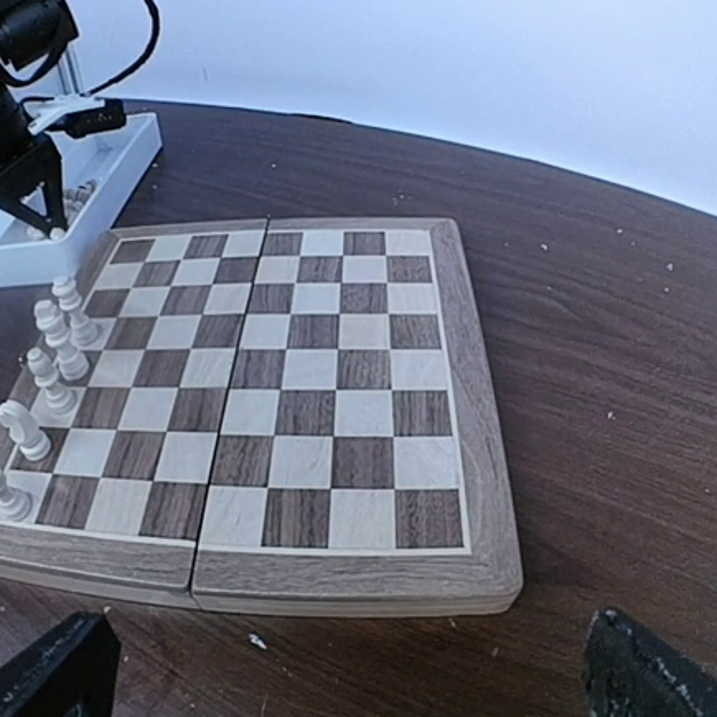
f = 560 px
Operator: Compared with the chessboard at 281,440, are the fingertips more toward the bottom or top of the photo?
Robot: bottom
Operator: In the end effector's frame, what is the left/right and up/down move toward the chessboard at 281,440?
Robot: left: 1.2 inches, down: 2.5 inches
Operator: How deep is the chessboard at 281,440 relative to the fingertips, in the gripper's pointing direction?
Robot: about 6.8 inches
